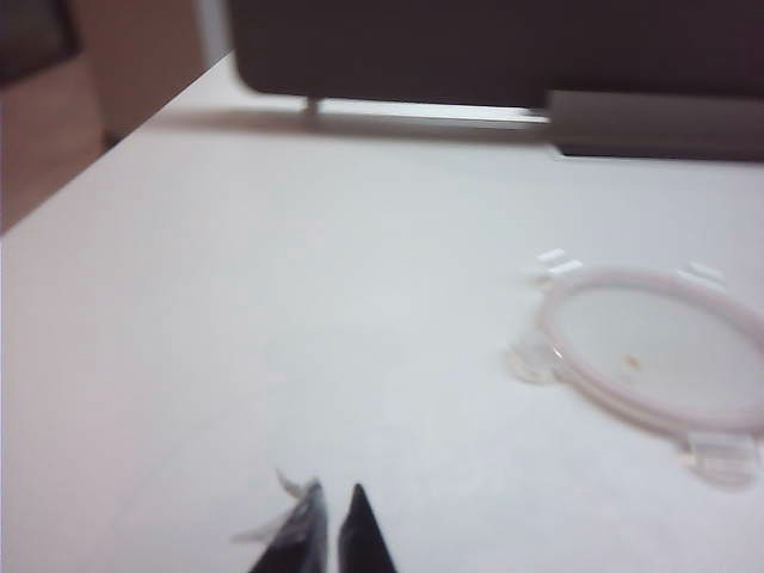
How far forward until the jaws are level with the lid at (651, 345)?
22.4cm
